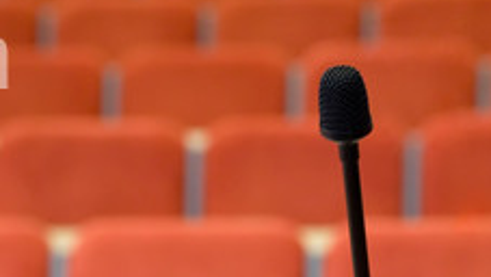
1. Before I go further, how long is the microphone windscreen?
Roughly 40 mm.
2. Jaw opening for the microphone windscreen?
It's about 26 mm across.
